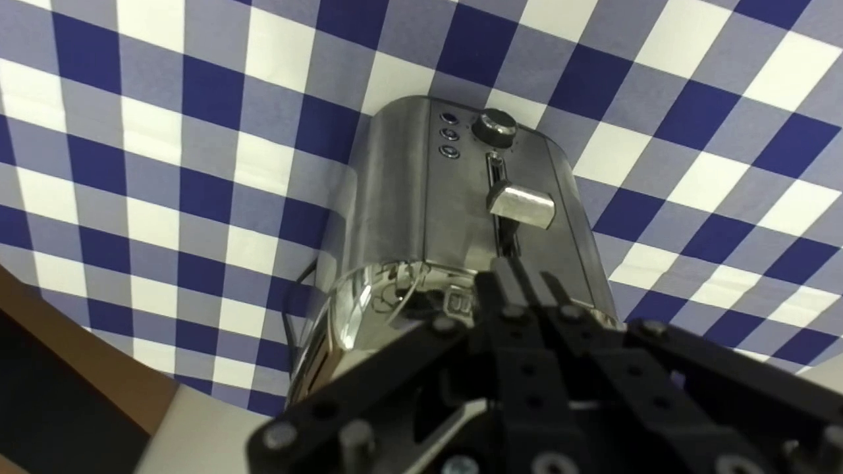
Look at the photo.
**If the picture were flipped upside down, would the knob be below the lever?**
yes

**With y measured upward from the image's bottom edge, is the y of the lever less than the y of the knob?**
yes

